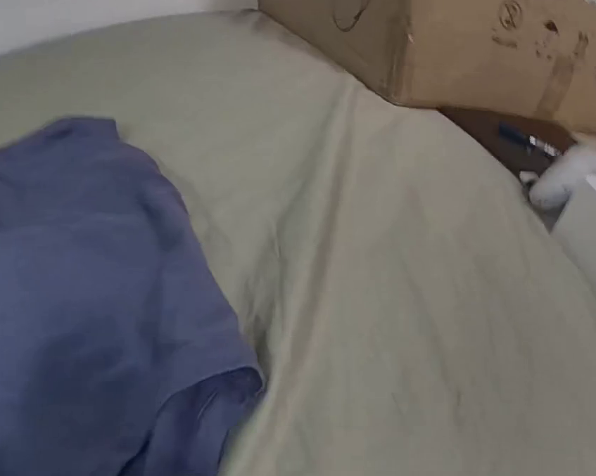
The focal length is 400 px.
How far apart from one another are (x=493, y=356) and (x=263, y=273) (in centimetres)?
14.3

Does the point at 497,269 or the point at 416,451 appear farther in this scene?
the point at 497,269

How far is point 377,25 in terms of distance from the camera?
0.468 meters

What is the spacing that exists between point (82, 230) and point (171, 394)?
142 mm

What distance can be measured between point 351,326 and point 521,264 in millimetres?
161

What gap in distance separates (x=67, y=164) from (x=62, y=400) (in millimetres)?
211

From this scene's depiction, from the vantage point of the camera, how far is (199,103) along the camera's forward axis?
0.407m

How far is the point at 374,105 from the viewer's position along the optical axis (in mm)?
449

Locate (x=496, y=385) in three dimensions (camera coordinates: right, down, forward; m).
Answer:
(0.115, 0.072, 0.200)

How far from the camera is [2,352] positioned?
16.4 centimetres

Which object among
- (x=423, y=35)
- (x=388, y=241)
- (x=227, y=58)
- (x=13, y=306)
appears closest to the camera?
(x=13, y=306)

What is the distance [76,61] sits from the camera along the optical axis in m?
0.548

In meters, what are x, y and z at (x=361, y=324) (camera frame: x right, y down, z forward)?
(0.035, 0.045, 0.214)

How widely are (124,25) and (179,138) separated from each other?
0.595 metres

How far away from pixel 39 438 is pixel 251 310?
4.94 inches

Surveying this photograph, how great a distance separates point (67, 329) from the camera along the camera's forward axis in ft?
0.593

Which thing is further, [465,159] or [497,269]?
[465,159]

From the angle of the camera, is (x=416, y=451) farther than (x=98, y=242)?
No

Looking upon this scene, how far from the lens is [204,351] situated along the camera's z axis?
17.0 centimetres

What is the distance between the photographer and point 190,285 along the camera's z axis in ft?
0.665

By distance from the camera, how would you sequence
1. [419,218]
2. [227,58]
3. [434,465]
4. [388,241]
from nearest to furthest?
[434,465] → [388,241] → [419,218] → [227,58]

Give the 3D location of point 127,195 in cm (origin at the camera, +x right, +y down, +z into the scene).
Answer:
(-11.6, -3.3, 26.2)

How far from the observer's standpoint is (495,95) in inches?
19.60
